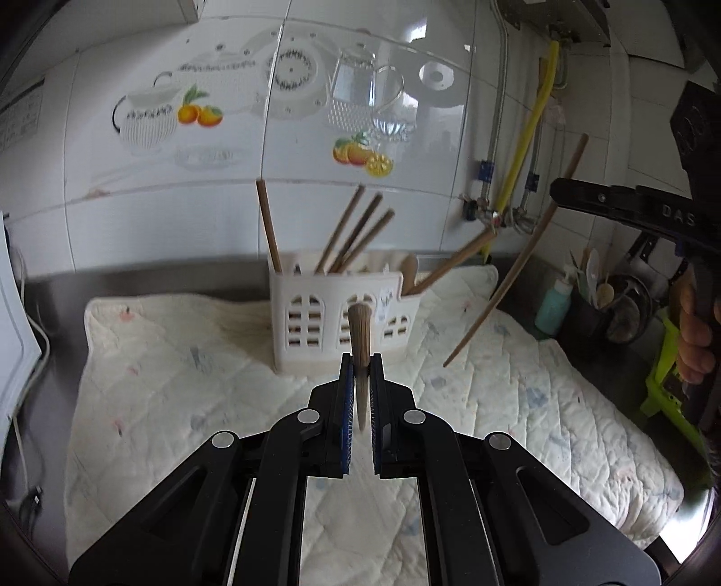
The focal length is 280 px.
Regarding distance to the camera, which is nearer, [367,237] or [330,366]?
[367,237]

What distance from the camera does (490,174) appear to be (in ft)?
1.450

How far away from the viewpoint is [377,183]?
0.413 meters

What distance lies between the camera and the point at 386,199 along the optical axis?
1.419ft

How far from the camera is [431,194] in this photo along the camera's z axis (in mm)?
461

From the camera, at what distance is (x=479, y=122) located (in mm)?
423

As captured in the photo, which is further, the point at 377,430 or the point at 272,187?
the point at 272,187

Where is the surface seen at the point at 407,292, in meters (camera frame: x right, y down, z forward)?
(0.058, 0.001, 0.367)

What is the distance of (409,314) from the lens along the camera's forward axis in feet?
1.212

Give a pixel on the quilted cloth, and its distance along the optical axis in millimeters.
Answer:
[189,361], 316 millimeters

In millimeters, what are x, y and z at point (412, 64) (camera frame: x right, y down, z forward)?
(77, -362, 329)

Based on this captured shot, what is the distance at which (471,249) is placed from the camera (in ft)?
1.008

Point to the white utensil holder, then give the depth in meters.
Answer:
[333,316], 0.316 meters

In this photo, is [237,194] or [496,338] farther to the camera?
[496,338]

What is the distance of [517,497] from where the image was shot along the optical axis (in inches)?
1.66

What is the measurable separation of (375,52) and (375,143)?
0.154 meters

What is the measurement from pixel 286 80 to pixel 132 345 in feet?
1.426

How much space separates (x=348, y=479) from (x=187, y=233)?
1.209ft

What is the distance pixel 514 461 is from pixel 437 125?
48.2 centimetres
